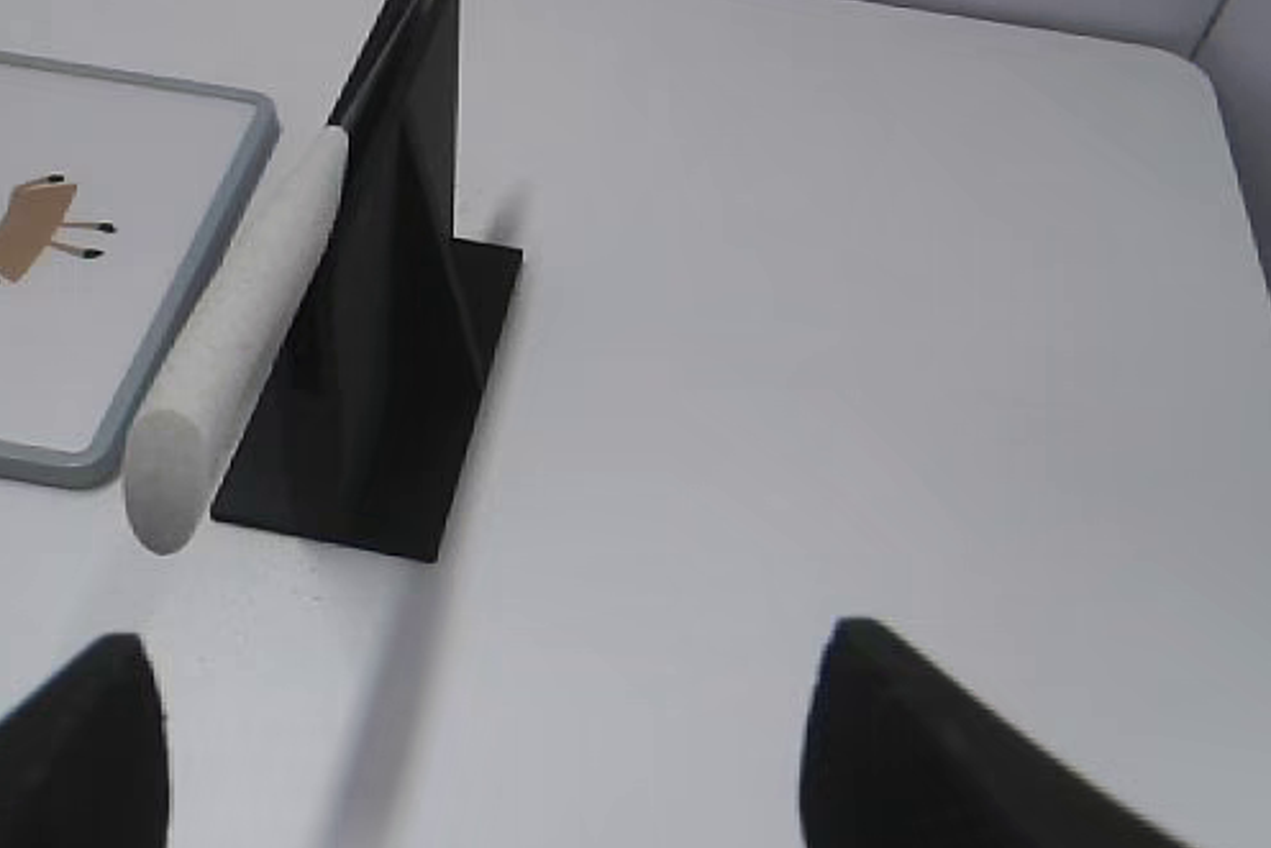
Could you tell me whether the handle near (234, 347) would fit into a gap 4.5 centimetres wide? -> Yep.
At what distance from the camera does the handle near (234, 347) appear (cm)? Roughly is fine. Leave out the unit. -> 27
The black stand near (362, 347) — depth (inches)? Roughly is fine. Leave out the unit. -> 15
